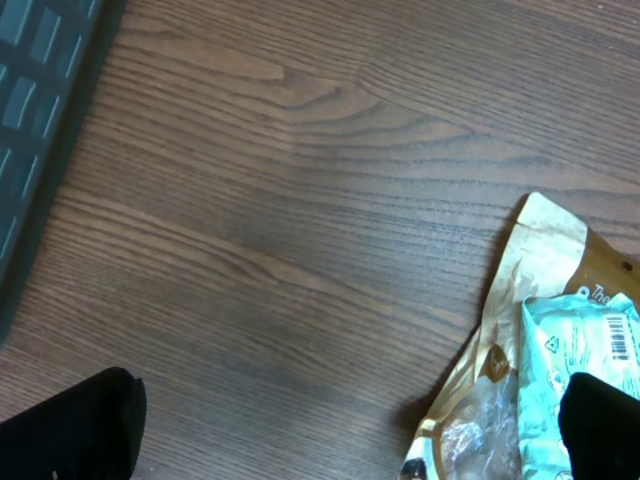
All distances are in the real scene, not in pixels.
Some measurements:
Find the distance between pixel (328, 55) and pixel (336, 400). Answer in a sentence.
Taking depth into account, pixel (328, 55) and pixel (336, 400) are 0.231 m apart.

Between pixel (612, 455) and pixel (575, 192), how far is it? Answer in a sentence.
A string stretched from pixel (575, 192) to pixel (612, 455) would measure 0.244 m.

Not the pixel distance, the real one: how far is pixel (120, 119) from pixel (395, 324)? Answer in a sentence.
The distance separating pixel (120, 119) and pixel (395, 324) is roughly 0.231 m.

From the camera, how far is pixel (328, 55)? Answer in a sentence.
From the viewpoint of this photo, pixel (328, 55) is 0.291 m away.

Depth of pixel (495, 86) from the viewer? Answer in a sentence.
The depth of pixel (495, 86) is 0.282 m.

From the camera, how far is pixel (336, 400)? Answer in a sentence.
The distance between the lens and pixel (336, 400) is 0.287 m.

Report the depth value at pixel (120, 119). Answer in a sentence.
The z-distance from the camera to pixel (120, 119) is 0.299 m.

